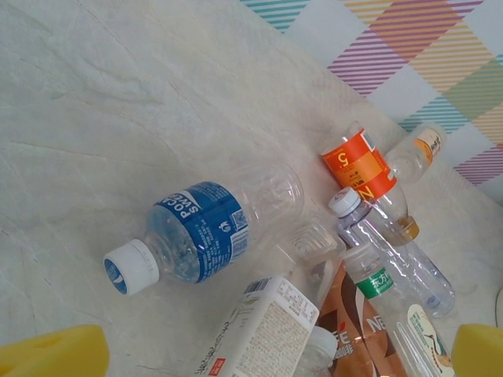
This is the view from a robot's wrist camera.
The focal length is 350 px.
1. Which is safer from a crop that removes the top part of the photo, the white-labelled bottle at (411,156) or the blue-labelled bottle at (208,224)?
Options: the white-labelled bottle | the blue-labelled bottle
the blue-labelled bottle
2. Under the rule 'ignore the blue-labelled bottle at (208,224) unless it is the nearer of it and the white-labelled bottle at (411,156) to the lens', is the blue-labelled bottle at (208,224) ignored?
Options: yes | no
no
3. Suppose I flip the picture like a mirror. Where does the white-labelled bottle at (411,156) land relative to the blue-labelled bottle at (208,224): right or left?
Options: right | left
left
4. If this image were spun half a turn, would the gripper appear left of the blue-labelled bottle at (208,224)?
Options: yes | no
yes
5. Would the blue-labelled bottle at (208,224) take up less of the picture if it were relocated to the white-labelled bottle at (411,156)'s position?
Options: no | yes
yes
